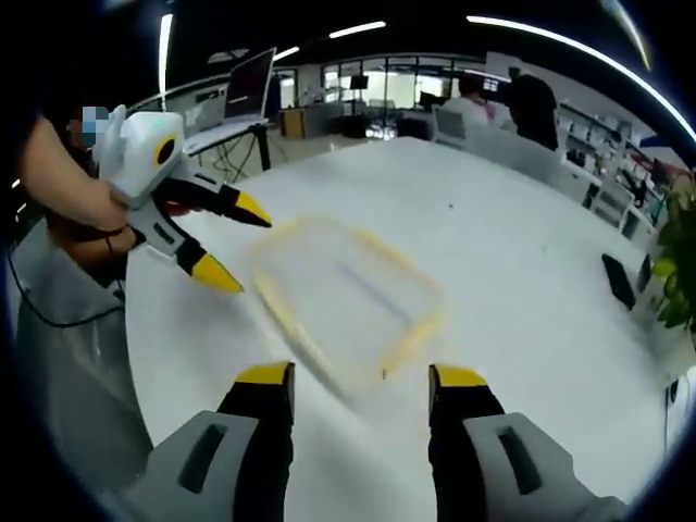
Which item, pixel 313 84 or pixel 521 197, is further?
pixel 313 84

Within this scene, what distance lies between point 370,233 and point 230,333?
0.239 m

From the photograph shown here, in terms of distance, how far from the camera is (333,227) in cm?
35.9

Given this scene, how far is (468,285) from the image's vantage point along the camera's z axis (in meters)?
0.266

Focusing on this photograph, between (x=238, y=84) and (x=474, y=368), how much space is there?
3.184 feet

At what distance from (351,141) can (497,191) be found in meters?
4.042

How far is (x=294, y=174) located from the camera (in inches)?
21.92

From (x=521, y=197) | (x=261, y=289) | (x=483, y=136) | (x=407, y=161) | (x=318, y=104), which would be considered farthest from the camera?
(x=318, y=104)

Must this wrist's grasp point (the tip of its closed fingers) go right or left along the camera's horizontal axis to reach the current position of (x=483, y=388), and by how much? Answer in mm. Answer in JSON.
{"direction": "right", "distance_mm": 40}

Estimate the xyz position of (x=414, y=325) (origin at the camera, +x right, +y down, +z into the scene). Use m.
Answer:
(0.058, 0.062, 0.225)

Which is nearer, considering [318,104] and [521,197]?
[521,197]

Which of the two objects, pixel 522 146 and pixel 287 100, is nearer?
pixel 522 146

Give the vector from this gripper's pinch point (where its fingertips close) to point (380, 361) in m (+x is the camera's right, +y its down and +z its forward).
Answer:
(0.009, 0.033, 0.068)

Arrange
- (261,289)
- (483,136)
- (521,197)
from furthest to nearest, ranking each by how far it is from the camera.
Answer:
(483,136), (521,197), (261,289)

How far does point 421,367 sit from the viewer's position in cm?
19.0

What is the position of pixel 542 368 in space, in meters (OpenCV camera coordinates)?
(0.199, 0.112, 0.170)

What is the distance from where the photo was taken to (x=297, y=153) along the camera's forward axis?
336.6cm

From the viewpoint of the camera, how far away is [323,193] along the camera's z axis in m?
0.461

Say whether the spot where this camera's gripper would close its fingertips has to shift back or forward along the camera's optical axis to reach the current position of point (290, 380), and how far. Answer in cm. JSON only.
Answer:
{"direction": "back", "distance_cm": 3.4}

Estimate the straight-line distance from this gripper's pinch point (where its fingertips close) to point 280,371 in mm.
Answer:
58

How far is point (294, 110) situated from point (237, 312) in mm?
5099

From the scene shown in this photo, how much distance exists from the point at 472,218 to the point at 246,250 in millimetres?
395

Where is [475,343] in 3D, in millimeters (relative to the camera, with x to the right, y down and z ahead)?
(120, 80, 204)

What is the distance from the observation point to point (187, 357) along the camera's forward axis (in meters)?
0.183

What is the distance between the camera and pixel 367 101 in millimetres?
4167

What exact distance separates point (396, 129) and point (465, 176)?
4.368 m

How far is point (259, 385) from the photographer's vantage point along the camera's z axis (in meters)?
0.078
